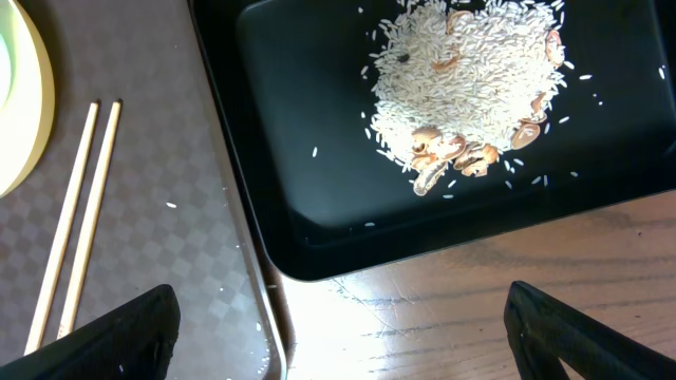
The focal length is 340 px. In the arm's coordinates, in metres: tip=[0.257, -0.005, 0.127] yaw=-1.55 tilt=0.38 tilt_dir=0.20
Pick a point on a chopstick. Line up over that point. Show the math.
Chopstick: pixel (64, 226)
Going straight down, the gripper lands at: (350, 228)
Gap right in the picture: about -0.209 m
Gap up in the picture: about -0.002 m
Picture right, in the arm's axes = (cos(yaw), sin(yaw)) = (cos(-1.55), sin(-1.55)) = (0.021, -1.000)
Picture up, in the arm's axes = (-sin(yaw), cos(yaw)) = (1.000, 0.021)
Move = gap right * picture right + gap up * picture up = -0.209 * (0.021, -1.000) + (-0.002) * (1.000, 0.021) = (-0.006, 0.209) m
Goal = tip + move = (0.257, -0.005) + (-0.006, 0.209) = (0.251, 0.204) m
Length of the move = sqrt((-0.006)^2 + 0.209^2) = 0.209 m
Lined up before the move (within 0.02 m)? 0.209 >= 0.02, so no
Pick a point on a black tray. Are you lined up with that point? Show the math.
Black tray: pixel (287, 48)
Going straight down, the gripper lands at: (350, 228)
Gap right in the picture: about -0.042 m
Gap up in the picture: about 0.120 m
Picture right, in the arm's axes = (cos(yaw), sin(yaw)) = (cos(-1.55), sin(-1.55)) = (0.021, -1.000)
Picture up, in the arm's axes = (-sin(yaw), cos(yaw)) = (1.000, 0.021)
Move = gap right * picture right + gap up * picture up = -0.042 * (0.021, -1.000) + 0.120 * (1.000, 0.021) = (0.119, 0.045) m
Goal = tip + move = (0.257, -0.005) + (0.119, 0.045) = (0.376, 0.040) m
Length of the move = sqrt(0.119^2 + 0.045^2) = 0.127 m
Lined up (within 0.02 m)? 0.127 >= 0.02, so no
